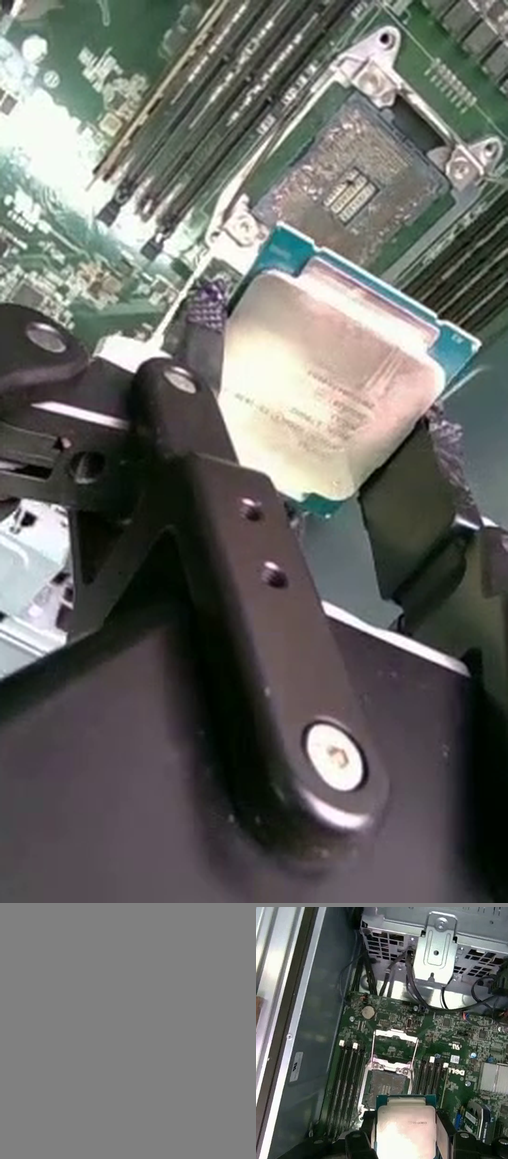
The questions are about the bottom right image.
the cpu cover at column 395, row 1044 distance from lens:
13 in.
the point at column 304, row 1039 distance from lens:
9 in.
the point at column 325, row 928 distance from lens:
8 in.
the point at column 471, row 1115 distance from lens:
10 in.
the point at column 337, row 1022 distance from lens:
13 in.
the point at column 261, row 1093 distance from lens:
7 in.
